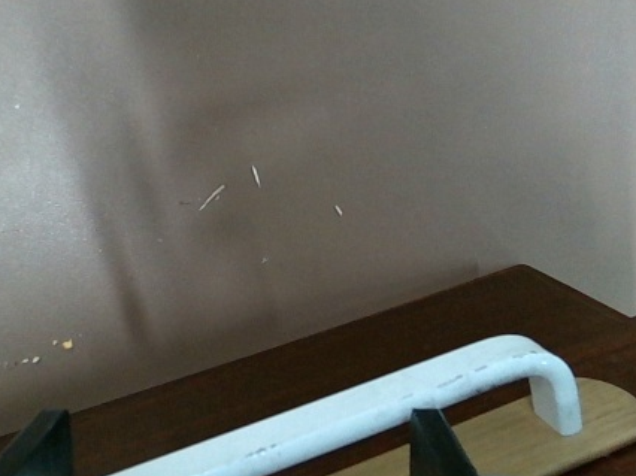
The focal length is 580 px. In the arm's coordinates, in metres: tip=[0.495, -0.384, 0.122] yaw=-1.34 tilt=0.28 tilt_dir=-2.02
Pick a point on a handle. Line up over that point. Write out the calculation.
Handle: pixel (315, 433)
Going straight down, the gripper lands at: (240, 425)
Offset right in the image ≈ 0.020 m
Offset up in the image ≈ -0.001 m
Image right, in the arm's axes = (cos(yaw), sin(yaw)) = (cos(-1.34), sin(-1.34)) = (0.229, -0.973)
Image up, in the arm's axes = (-sin(yaw), cos(yaw)) = (0.973, 0.229)
Move = offset right * image right + offset up * image up = 0.020 * (0.229, -0.973) + (-0.001) * (0.973, 0.229) = (0.004, -0.020) m
New position = tip + move = (0.495, -0.384) + (0.004, -0.020) = (0.499, -0.404) m
Length of the move = sqrt(0.004^2 + (-0.020)^2) = 0.02040 m
Lined up to begin with (within 0.02 m)? 0.02040 >= 0.02, so no
